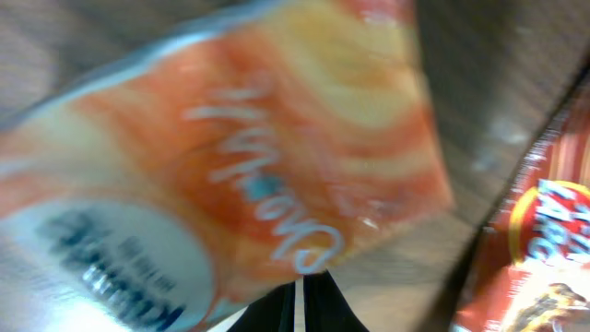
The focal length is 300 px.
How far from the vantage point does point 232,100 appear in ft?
0.212

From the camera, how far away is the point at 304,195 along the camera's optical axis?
0.074m

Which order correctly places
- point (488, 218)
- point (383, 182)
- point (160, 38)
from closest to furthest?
point (160, 38) < point (383, 182) < point (488, 218)

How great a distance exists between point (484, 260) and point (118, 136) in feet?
0.374

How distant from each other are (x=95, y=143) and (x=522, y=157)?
121 mm

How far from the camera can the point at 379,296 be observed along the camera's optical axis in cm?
10.9

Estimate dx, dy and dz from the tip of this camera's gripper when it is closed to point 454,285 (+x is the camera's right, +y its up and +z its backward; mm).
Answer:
(61, -12, -19)

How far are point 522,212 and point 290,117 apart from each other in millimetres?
84

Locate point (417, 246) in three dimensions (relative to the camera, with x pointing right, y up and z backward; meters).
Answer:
(0.041, -0.028, -0.103)

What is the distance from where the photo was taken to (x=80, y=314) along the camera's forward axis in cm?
8.7

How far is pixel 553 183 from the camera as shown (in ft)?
0.298

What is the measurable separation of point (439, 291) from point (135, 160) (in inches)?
4.48

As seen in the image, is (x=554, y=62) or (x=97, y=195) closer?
(x=97, y=195)

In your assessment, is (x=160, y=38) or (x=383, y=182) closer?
(x=160, y=38)

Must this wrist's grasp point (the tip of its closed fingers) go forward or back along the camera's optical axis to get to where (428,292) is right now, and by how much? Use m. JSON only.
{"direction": "forward", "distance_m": 0.018}

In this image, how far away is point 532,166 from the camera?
95 millimetres

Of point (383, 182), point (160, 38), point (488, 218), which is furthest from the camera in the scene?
point (488, 218)

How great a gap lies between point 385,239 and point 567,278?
5.8 centimetres

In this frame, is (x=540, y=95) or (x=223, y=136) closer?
(x=223, y=136)

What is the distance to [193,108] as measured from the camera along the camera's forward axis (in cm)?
6.4

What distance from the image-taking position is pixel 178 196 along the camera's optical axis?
67 millimetres

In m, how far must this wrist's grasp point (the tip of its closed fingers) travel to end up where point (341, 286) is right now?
0.020

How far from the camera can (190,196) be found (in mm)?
68

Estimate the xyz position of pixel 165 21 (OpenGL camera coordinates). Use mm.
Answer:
(-27, 30, -61)

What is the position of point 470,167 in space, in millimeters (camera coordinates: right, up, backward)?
(55, 0, -95)

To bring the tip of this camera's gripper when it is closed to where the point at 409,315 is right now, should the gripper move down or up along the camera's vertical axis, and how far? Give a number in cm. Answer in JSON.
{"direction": "down", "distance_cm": 2.5}
